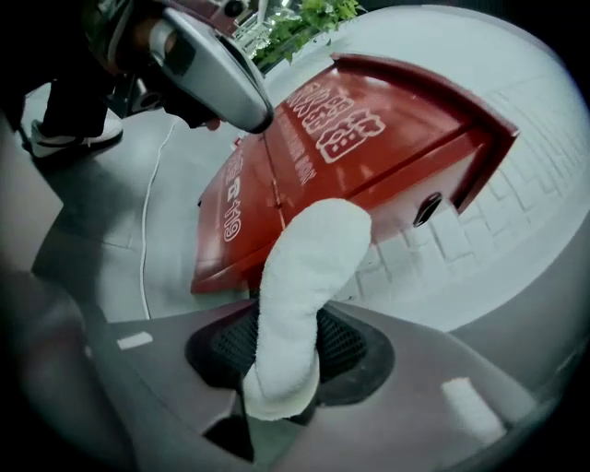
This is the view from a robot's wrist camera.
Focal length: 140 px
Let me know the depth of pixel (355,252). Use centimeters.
7.2 cm.
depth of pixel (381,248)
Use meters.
0.285 m.
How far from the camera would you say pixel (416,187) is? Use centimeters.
8.3 cm.
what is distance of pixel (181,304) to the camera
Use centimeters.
26.4 cm.
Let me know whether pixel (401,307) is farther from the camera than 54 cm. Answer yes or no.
No.
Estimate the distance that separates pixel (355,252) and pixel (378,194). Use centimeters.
5.6 cm.
